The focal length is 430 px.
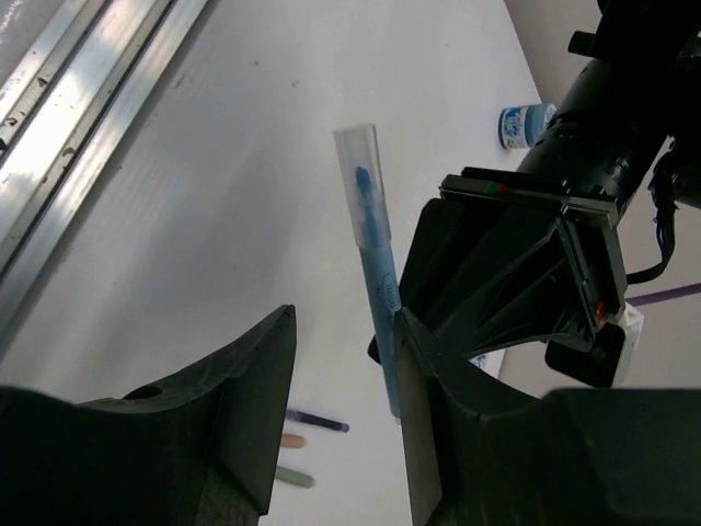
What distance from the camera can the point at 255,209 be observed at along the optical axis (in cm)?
34.6

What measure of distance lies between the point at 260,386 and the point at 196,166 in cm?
24.6

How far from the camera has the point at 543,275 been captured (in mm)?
173

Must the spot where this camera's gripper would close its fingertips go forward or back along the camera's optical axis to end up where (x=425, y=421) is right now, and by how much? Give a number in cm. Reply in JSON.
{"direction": "back", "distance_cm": 7.0}

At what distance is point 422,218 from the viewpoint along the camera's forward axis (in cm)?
19.5

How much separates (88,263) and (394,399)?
0.208 m

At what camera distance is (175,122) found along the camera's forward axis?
11.49 inches

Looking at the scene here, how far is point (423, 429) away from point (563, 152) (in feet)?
0.554

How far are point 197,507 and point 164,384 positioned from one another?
0.91 inches

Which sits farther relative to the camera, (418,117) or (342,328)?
(418,117)

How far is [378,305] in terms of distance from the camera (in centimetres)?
15.2

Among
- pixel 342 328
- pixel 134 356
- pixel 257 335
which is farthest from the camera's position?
pixel 342 328

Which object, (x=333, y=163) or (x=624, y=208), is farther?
(x=333, y=163)

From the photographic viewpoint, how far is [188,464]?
6.0 centimetres

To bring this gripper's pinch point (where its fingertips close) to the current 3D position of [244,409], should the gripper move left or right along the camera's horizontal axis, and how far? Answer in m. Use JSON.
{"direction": "left", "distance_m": 0.018}

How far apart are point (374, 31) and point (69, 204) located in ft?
1.072

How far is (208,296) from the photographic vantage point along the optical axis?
1.057ft

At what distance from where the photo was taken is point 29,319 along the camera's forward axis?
9.46 inches

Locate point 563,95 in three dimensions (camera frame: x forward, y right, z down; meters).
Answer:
(0.845, 0.403, -0.325)

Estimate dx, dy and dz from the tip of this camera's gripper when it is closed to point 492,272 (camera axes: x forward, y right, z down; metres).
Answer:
(0.009, 0.055, -0.015)

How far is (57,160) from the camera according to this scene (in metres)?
0.244

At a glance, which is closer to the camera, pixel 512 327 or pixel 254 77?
pixel 512 327

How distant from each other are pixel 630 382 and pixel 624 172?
582 millimetres

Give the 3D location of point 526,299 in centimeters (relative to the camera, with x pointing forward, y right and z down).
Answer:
(18.5, 7.2, 1.7)

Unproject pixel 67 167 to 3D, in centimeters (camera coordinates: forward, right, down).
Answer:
(24.8, -17.1, -5.4)

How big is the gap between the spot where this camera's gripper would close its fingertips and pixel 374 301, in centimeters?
1.2

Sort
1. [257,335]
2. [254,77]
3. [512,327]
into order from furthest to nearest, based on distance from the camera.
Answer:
[254,77] → [512,327] → [257,335]
